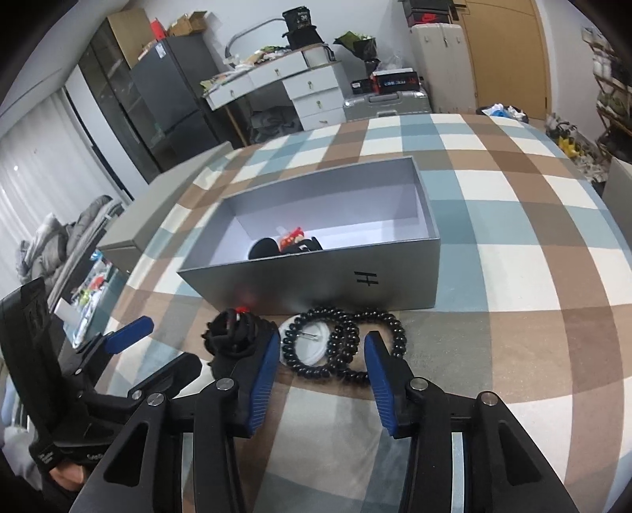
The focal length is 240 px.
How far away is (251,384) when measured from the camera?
0.246ft

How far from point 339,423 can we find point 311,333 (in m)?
0.066

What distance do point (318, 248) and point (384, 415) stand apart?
0.416 feet

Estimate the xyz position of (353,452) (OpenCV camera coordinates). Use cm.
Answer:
(1.7, 10.2, 11.1)

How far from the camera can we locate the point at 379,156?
0.311 meters

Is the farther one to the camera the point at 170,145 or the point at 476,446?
the point at 170,145

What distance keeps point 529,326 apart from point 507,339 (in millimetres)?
21

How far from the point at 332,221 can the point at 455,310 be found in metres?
0.136

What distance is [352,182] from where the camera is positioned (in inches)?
7.54

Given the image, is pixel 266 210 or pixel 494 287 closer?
pixel 494 287

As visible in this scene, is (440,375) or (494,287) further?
(494,287)

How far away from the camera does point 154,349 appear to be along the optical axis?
212 mm

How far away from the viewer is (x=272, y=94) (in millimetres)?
1601

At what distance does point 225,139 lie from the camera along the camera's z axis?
5.371 feet

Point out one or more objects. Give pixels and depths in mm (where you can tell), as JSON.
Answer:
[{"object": "open grey box", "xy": [316, 284], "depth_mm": 147}, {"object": "white disc", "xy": [312, 343], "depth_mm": 163}, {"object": "black bead string", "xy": [344, 347]}, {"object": "box lid", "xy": [166, 213], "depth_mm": 398}]

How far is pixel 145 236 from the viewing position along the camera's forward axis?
36.4 cm

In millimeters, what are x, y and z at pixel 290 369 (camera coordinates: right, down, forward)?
(-23, 66, 158)

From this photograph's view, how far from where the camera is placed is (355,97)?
1071 mm
